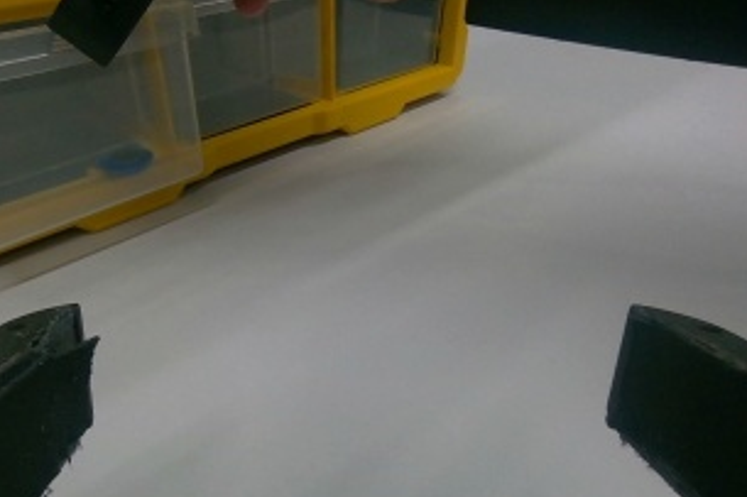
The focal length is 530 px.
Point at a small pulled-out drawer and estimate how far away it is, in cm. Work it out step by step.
Pixel: (47, 135)
Edge pixels: (25, 25), (47, 232)
Apparent span = √((47 - 25)² + (232 - 25)²) = 208 px
True span ≈ 9.1 cm
Depth = focal length × true span / apparent span = 530 × 9.1 / 208 = 23.2 cm
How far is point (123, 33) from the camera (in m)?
0.189
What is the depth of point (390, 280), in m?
0.244
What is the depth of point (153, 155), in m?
0.277
